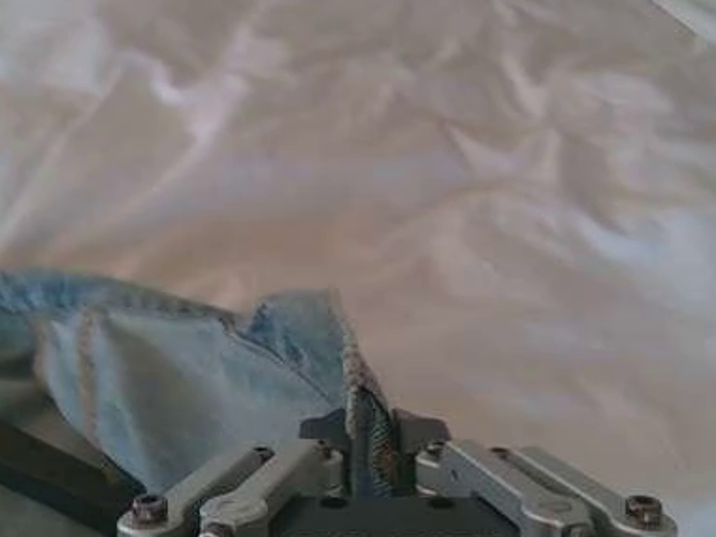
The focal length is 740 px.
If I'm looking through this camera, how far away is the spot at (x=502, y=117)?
~25.7 in
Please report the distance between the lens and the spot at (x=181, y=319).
~13.1 in
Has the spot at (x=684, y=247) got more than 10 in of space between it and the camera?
yes
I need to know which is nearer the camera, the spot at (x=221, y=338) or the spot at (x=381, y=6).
the spot at (x=221, y=338)
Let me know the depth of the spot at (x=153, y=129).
~22.8 in
